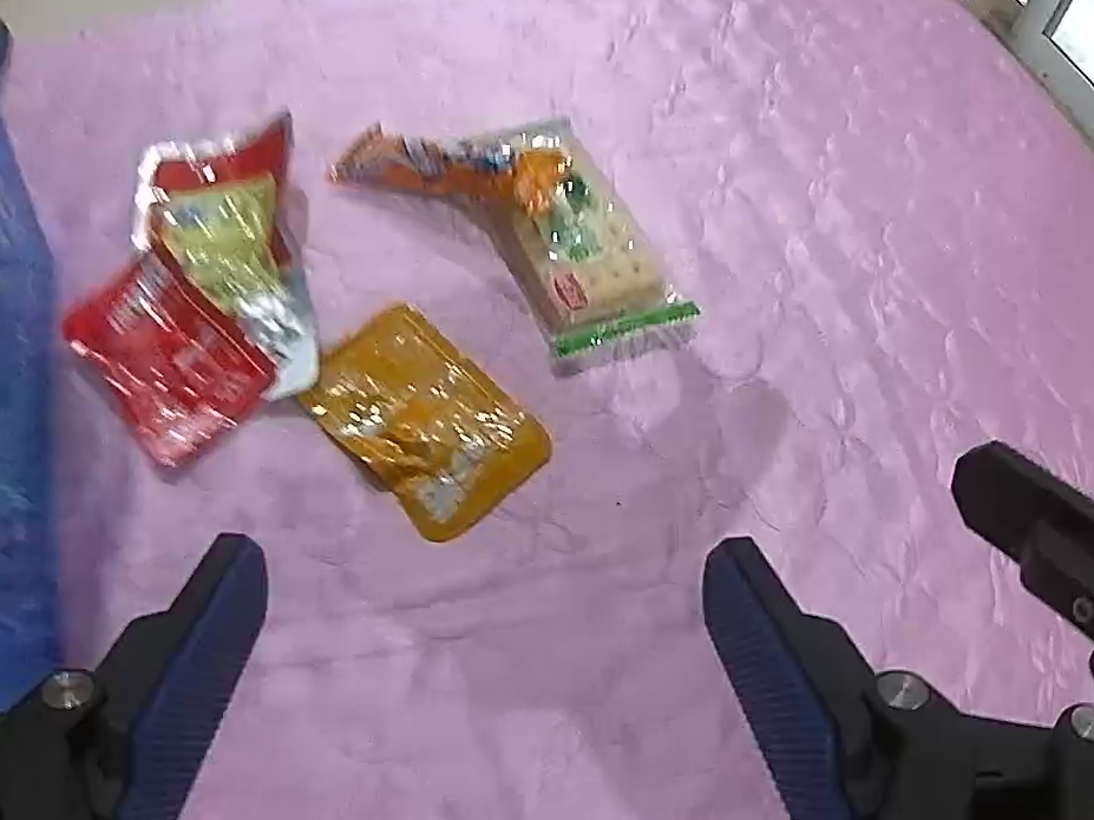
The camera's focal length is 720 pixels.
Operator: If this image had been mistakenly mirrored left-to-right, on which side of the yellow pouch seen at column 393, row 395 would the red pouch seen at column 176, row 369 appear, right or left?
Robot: right
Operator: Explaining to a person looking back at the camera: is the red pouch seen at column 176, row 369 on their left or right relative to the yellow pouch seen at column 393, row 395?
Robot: right
